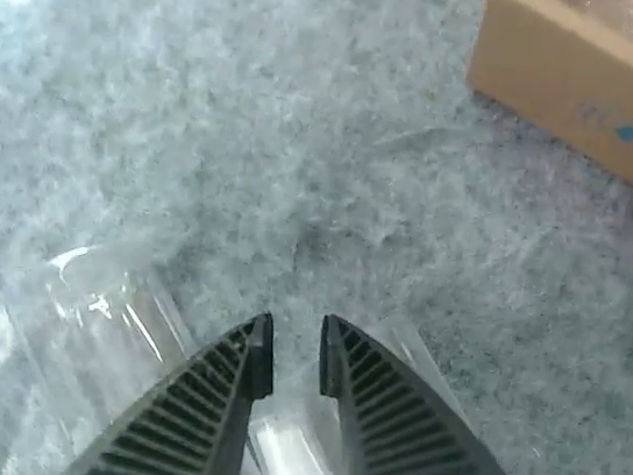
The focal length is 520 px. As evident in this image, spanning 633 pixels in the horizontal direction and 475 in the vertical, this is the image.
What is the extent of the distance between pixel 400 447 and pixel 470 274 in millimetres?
81

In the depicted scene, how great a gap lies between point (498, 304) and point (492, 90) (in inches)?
2.65

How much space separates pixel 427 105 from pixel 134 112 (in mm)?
103

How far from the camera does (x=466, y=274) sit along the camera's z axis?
16.2cm

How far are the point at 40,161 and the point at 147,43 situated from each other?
0.058 m

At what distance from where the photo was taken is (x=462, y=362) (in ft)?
0.515

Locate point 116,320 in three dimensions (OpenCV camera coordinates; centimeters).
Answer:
(-6.6, 2.8, 17.5)

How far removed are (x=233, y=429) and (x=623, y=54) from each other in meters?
0.112

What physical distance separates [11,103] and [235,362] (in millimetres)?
154

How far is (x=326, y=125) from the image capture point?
7.04 inches

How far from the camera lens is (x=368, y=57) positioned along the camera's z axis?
0.597 ft

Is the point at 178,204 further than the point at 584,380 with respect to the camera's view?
Yes

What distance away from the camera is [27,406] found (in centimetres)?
17.3

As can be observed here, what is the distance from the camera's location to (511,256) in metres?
0.161

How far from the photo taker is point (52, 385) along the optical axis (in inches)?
6.83

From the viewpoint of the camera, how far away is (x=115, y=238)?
18.1 centimetres

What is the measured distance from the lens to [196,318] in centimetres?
17.1

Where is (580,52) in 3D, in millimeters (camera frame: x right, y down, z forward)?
(61, -43, 123)

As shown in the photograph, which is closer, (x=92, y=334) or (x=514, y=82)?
(x=514, y=82)

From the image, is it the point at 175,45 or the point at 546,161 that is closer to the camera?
the point at 546,161

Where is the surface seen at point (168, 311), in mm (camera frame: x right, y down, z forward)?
(-49, 24, 173)
